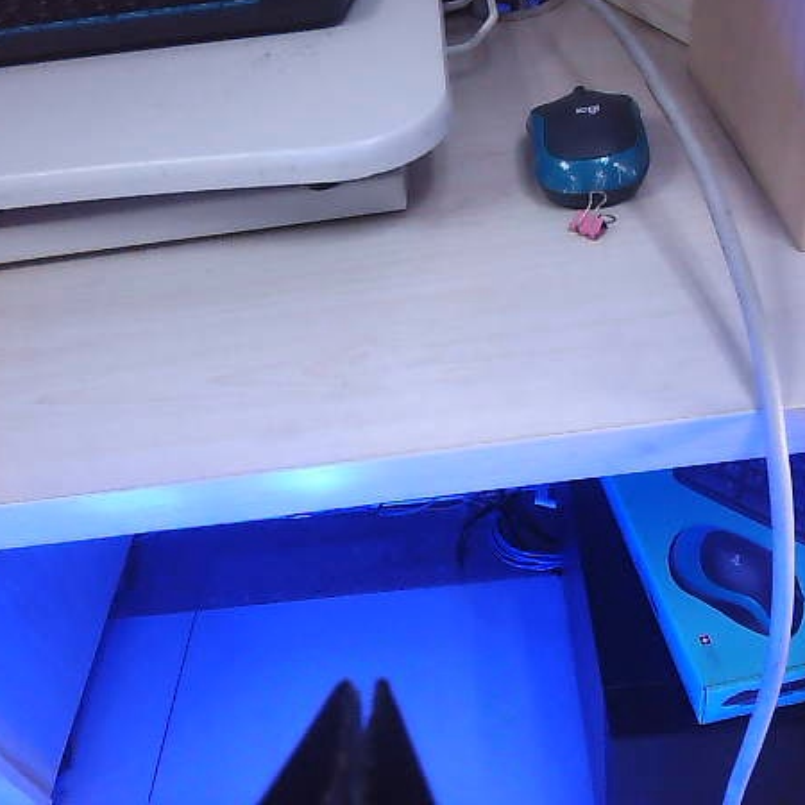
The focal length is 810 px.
Do you know how wide the blue mouse located at (591, 145) is, in m?
Somewhere near 0.058 m.
Which lies at a shorter distance from the camera: the black keyboard located at (97, 0) or the blue mouse located at (591, 145)?
The blue mouse is closest.
